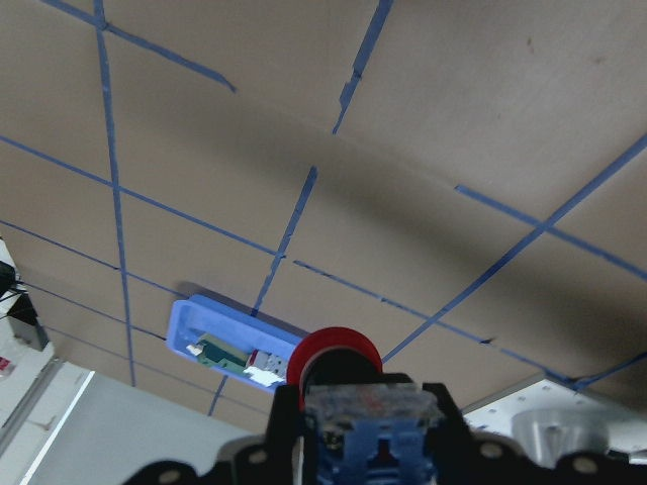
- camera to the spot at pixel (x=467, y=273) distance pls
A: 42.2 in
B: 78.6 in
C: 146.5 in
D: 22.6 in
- D
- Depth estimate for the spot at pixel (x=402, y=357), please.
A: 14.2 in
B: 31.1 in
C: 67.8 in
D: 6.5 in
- B
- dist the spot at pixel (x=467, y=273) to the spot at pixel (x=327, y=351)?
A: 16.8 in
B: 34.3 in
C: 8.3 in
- A
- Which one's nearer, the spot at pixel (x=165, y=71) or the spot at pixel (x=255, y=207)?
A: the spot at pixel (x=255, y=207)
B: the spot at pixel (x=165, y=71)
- B
